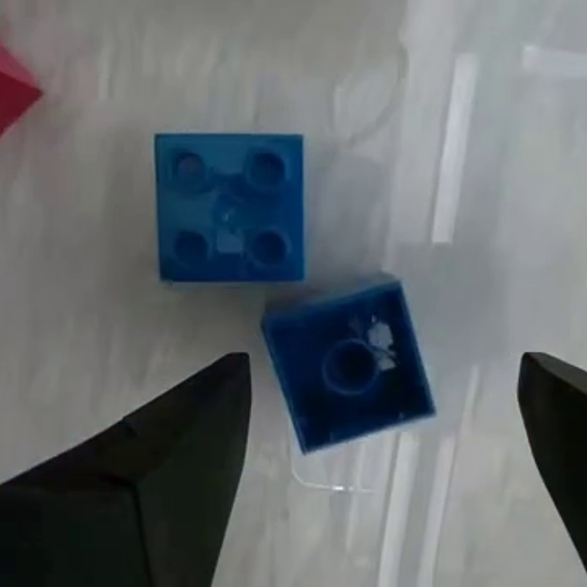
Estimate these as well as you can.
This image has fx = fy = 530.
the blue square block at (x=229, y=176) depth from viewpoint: 11.5 cm
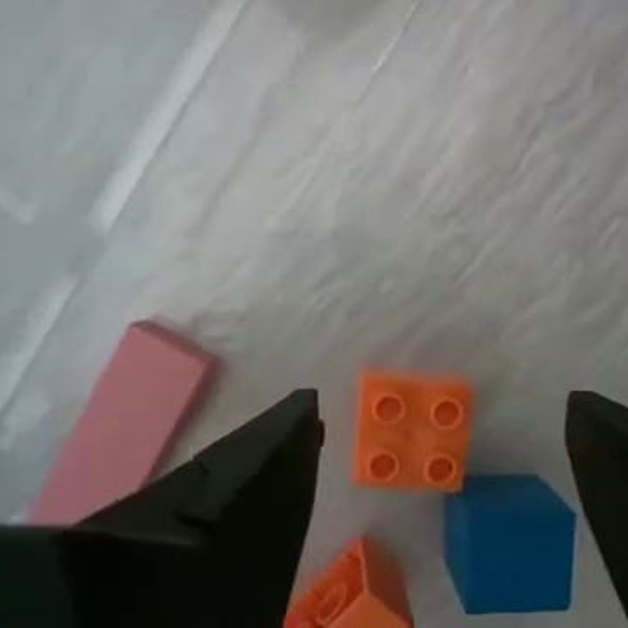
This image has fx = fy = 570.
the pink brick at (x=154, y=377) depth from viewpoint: 15.8 cm
